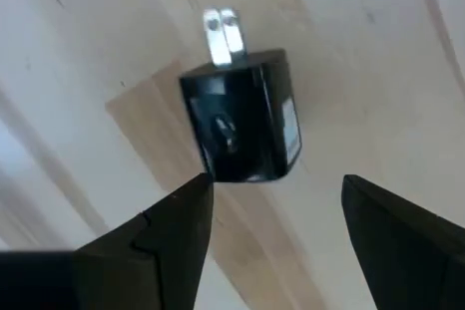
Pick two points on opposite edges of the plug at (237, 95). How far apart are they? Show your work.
Physical size ≈ 6.6 cm
Endpoints: (222, 8), (253, 182)
Size in pixels = sqrt((253 - 222)^2 + (182 - 8)^2) = 177 px
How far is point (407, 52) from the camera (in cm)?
12.6
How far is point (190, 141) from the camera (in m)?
0.14
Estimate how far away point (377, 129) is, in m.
0.14
